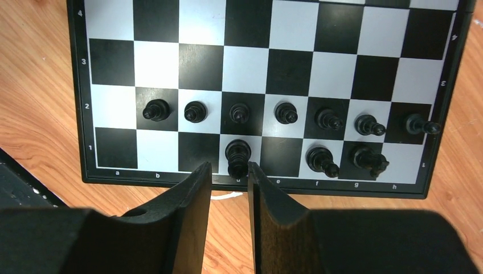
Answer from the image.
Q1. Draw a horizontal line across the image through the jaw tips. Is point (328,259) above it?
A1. no

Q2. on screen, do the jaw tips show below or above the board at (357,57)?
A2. below

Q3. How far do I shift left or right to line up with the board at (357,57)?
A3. right 0.090 m

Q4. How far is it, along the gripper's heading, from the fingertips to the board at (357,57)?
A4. 0.072 m

